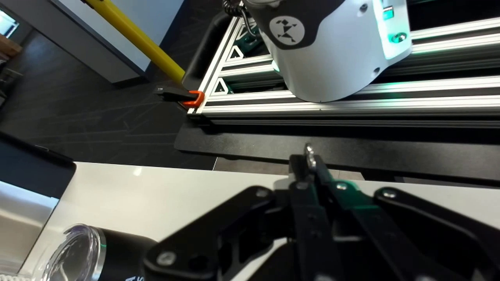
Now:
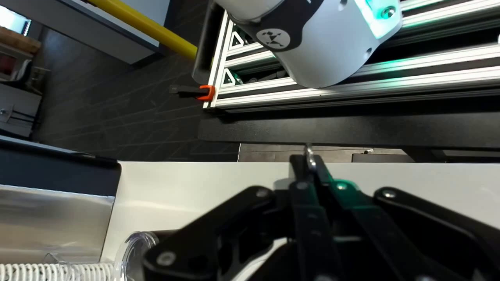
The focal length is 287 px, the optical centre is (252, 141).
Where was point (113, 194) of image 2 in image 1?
[58, 196]
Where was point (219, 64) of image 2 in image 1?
[214, 73]
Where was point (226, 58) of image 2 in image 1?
[222, 68]
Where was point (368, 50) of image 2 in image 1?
[376, 69]
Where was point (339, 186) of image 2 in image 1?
on the gripper
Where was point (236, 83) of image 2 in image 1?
[229, 93]
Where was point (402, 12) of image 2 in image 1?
[412, 40]
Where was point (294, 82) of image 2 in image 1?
[293, 94]
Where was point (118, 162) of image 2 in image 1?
[74, 162]
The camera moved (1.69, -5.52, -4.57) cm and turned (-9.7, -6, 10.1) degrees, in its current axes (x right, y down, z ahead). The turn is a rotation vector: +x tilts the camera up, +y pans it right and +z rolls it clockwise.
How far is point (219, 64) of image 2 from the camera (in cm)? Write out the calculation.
Match in image 1: (214, 73)
Lens distortion: small
Corrected for the turn = (214, 73) rotated by (9.7, 6, -10.1) degrees = (227, 26)
Parallax in y = 26 - 64 = -38 px
Pixels from centre = 26 - 141 = -115 px
Depth = (focal length · move down - pixels from centre · move ahead) / parallax = (287 · (-5.52) - (-115) · (-4.57)) / (-38) = (-1584.24 - 525.55) / (-38) = -2109.79 / (-38) = 55.5 cm
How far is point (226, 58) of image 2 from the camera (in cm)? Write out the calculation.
Match in image 1: (222, 68)
Lens distortion: small
Corrected for the turn = (222, 68) rotated by (9.7, 6, -10.1) degrees = (234, 19)
Parallax in y = 19 - 58 = -39 px
Pixels from centre = 19 - 141 = -122 px
Depth = (focal length · move down - pixels from centre · move ahead) / parallax = (287 · (-5.52) - (-122) · (-4.57)) / (-39) = (-1584.24 - 557.54) / (-39) = -2141.78 / (-39) = 54.9 cm
